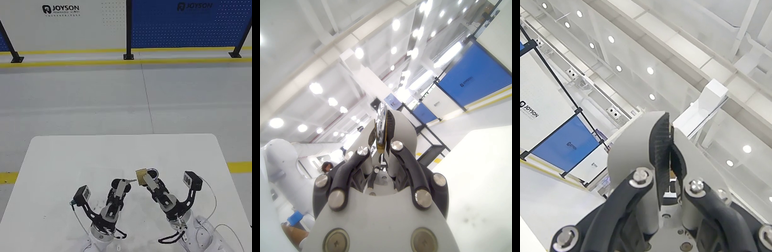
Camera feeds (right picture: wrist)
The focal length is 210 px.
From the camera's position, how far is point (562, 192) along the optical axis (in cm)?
351.9

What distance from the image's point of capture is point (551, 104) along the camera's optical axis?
3047 mm

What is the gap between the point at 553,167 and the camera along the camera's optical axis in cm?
410.5

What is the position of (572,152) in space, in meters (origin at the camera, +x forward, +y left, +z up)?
(4.183, 1.382, -0.511)

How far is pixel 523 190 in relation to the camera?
2.465 meters

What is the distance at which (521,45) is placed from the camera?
7.328 ft

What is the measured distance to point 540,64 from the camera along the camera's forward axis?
8.297 ft

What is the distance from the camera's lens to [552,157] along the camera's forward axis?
3867 millimetres

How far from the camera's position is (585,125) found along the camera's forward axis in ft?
12.912

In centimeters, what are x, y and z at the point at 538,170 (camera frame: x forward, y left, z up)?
(344.5, 165.2, -68.9)

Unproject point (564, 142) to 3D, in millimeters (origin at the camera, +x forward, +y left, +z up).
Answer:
(3821, 1392, -283)

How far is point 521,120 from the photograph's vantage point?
2.891 metres

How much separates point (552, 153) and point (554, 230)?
1.713 metres
